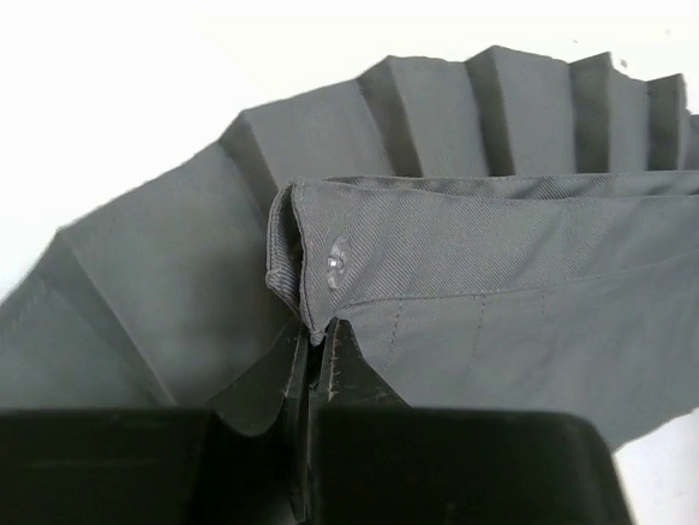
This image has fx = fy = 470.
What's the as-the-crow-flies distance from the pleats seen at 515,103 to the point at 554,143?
3.7cm
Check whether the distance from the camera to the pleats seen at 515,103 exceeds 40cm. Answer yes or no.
no
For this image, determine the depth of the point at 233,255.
18.6cm
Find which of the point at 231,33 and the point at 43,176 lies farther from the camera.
the point at 231,33
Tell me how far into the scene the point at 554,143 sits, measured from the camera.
27.7cm
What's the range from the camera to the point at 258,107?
20.0cm
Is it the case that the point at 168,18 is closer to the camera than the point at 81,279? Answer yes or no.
no
